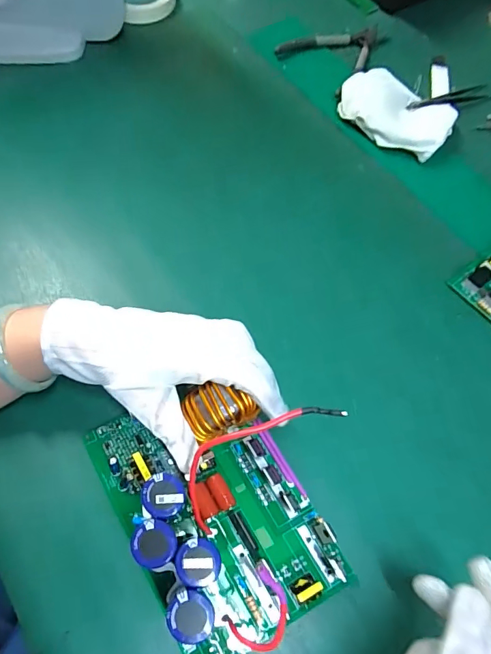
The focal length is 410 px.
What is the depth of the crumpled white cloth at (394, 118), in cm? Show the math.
Edge pixels: (337, 112), (458, 112)
Real size ≈ 13.8 cm
Size in pixels = 458 - 337 = 121 px
Depth = focal length × real size / size in pixels = 410 × 13.8 / 121 = 46.8 cm
